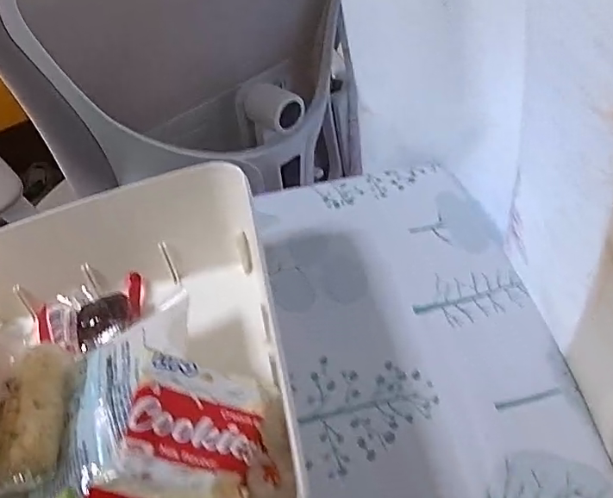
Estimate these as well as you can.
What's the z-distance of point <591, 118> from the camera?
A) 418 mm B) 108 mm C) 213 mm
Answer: C
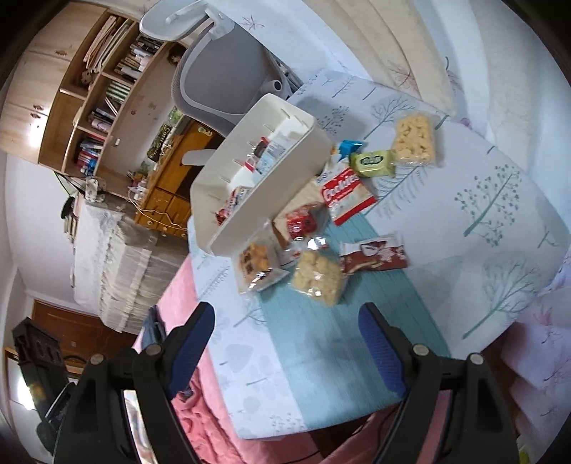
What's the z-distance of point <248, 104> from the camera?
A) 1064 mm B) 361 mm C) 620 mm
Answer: C
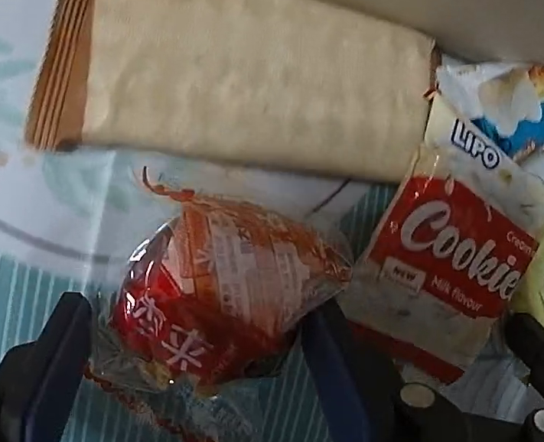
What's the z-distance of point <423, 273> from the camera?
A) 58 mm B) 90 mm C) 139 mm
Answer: C
